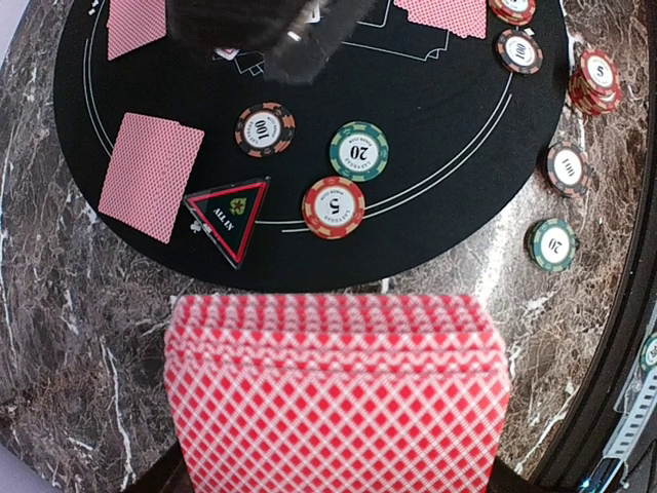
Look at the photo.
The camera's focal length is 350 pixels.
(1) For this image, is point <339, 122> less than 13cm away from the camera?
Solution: No.
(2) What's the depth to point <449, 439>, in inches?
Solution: About 2.1in.
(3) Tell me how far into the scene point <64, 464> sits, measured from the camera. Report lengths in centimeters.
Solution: About 30.2cm.
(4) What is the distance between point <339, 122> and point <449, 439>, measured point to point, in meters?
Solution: Roughly 0.222m in a straight line.
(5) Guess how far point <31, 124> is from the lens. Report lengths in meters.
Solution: 0.268m or so.
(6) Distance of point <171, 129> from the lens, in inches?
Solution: Somewhere near 9.7in.
